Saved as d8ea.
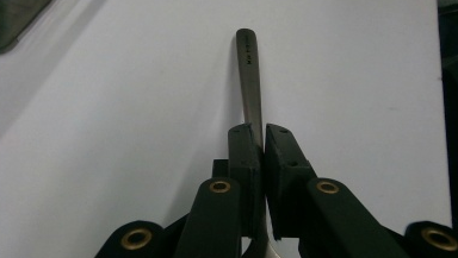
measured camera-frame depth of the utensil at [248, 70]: 6 inches.
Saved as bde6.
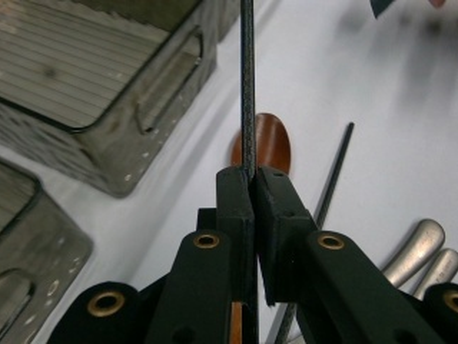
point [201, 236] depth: 3 inches.
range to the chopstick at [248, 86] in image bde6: 4 inches.
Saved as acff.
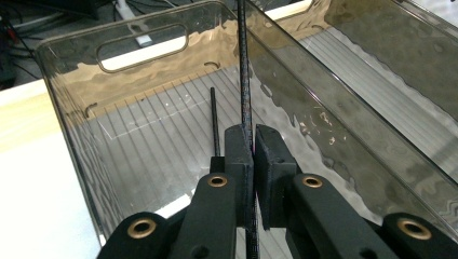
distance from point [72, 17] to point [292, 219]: 62 inches.
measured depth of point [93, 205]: 4 inches.
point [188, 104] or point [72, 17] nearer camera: Point [188, 104].
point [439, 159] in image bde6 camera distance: 9 inches.
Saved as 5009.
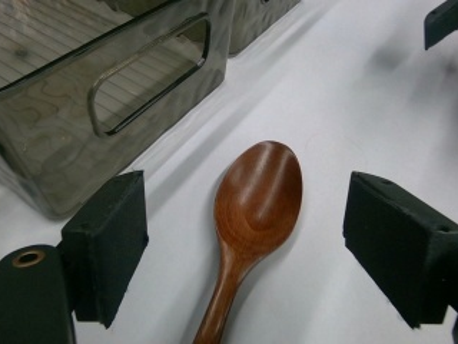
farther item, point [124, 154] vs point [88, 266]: Point [124, 154].
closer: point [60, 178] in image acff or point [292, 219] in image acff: Point [292, 219] in image acff.
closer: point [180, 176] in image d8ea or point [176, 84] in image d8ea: Point [180, 176] in image d8ea.
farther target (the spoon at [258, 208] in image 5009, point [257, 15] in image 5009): Point [257, 15] in image 5009.
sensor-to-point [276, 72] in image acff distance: 7 inches.
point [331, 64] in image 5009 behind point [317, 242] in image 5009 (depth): 4 inches.
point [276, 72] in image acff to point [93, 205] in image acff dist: 6 inches.
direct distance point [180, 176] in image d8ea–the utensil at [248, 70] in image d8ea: 3 inches.
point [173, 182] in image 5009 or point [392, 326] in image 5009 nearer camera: Point [392, 326] in image 5009.
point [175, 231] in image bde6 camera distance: 8 inches.
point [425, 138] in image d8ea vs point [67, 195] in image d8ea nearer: Point [67, 195] in image d8ea.
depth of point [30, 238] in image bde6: 5 inches.
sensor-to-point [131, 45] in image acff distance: 9 inches.
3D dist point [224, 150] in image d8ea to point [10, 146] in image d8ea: 4 inches.
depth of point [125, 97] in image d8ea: 6 inches.
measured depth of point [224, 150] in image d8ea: 5 inches.
